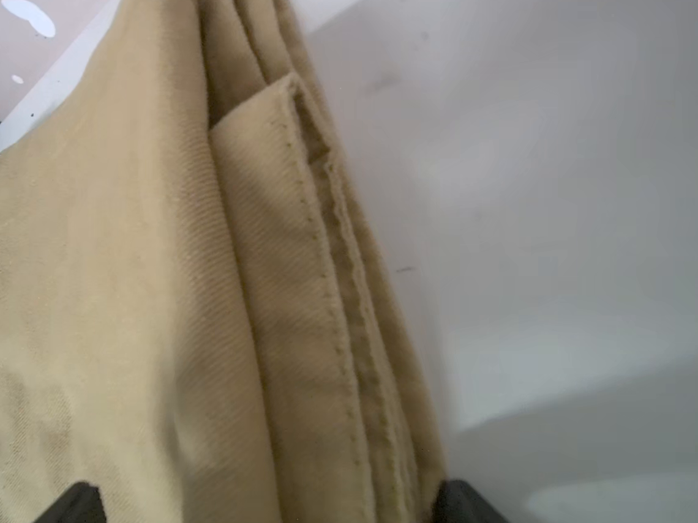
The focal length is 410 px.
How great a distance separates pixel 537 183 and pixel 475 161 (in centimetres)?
1.4

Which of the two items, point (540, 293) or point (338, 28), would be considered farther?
point (338, 28)

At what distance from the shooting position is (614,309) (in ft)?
0.30

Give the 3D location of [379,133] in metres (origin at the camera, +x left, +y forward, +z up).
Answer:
(-0.007, 0.117, 0.032)

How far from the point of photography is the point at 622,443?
9.1 cm

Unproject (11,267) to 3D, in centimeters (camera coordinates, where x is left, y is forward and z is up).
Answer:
(18.2, 19.1, -0.3)

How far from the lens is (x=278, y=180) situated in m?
0.11

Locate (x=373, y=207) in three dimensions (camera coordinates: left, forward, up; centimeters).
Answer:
(-0.6, 11.6, 1.4)

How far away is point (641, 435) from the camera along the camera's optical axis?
8.9 centimetres

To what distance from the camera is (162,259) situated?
0.11 metres

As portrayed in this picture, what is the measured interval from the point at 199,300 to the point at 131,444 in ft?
0.20

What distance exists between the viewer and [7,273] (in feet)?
0.63

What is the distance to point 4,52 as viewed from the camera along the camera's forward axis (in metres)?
0.22

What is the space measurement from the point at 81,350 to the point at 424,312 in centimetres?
12.6

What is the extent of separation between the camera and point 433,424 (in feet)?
0.34

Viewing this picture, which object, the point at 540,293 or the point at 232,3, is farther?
the point at 232,3

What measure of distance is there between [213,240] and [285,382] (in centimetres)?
3.9

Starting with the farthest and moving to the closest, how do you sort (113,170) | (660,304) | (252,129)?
(113,170), (252,129), (660,304)

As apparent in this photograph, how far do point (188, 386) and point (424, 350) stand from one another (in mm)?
59

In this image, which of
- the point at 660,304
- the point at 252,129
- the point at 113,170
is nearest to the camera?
the point at 660,304

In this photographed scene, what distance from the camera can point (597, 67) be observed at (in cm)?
9.7

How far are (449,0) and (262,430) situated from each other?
0.11 m
